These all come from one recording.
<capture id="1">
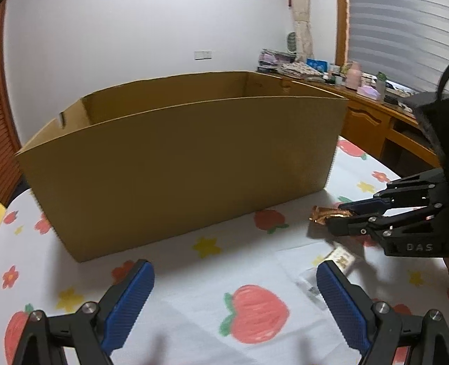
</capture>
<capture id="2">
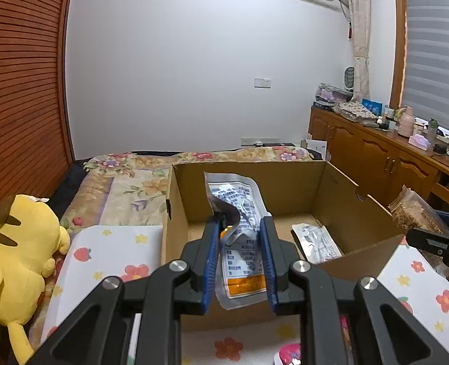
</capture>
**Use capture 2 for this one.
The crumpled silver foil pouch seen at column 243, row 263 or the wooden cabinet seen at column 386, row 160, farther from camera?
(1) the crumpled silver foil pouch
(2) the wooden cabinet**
2

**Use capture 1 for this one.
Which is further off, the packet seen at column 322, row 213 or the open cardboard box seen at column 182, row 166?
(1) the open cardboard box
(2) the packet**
2

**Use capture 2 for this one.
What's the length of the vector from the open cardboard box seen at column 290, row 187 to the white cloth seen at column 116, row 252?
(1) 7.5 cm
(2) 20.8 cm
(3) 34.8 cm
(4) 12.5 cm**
3

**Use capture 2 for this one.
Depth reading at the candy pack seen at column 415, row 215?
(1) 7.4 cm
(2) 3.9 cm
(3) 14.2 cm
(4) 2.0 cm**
3

